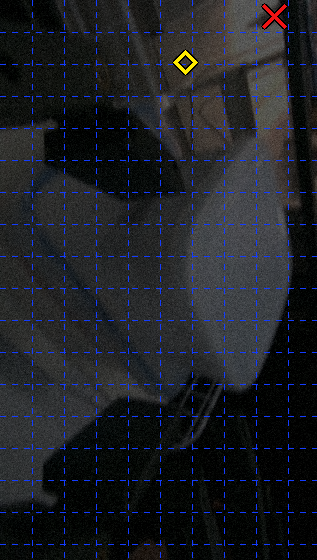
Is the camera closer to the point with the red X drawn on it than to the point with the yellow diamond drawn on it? Nope.
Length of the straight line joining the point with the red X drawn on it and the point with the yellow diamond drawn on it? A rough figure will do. Roughly 1271 millimetres in a straight line.
